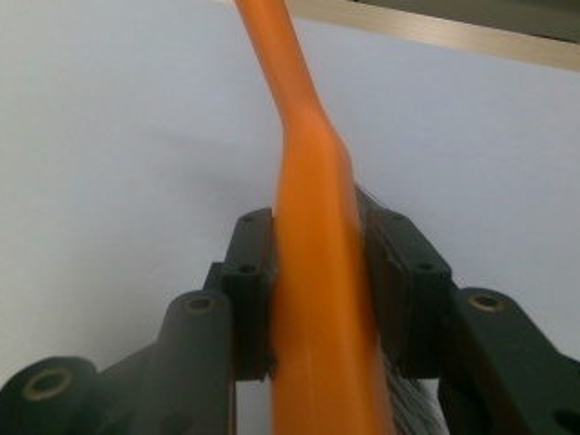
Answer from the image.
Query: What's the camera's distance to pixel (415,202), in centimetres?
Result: 19.2
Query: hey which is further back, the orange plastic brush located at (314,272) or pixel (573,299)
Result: pixel (573,299)
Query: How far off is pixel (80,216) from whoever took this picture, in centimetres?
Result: 17.3
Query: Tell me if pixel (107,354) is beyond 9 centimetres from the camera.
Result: yes
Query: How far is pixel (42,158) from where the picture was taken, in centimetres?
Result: 19.5
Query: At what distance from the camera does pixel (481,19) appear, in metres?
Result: 1.199
